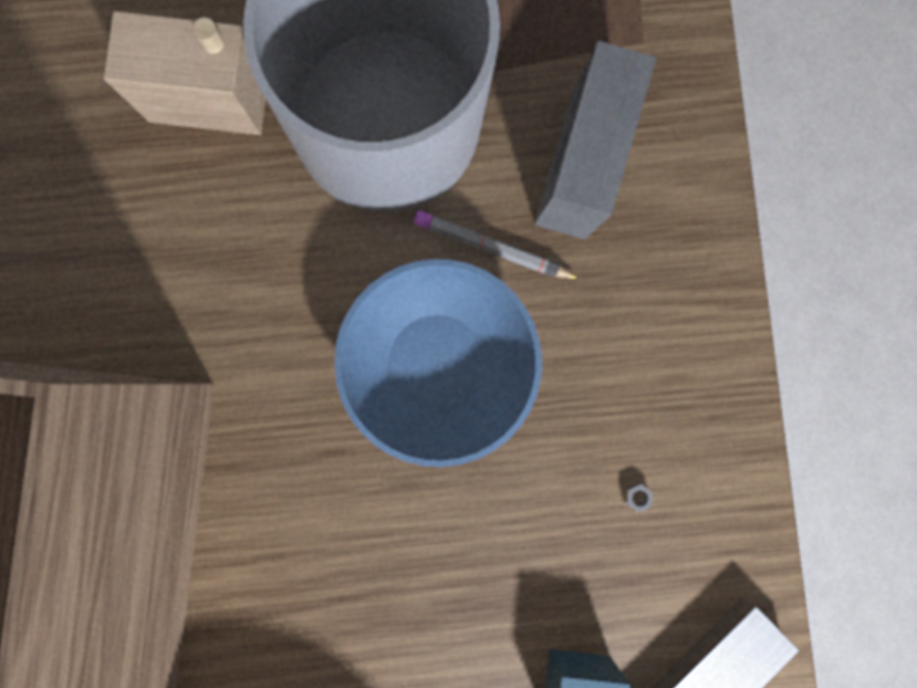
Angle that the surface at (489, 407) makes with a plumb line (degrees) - 45°
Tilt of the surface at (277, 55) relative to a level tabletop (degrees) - 90°
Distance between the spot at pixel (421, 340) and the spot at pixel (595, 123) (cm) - 13.6 cm
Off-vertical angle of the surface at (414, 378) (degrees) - 90°
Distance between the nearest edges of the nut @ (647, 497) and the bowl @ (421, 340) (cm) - 7.4 cm
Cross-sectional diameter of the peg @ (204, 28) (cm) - 1.0 cm
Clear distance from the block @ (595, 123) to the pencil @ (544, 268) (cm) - 1.6 cm
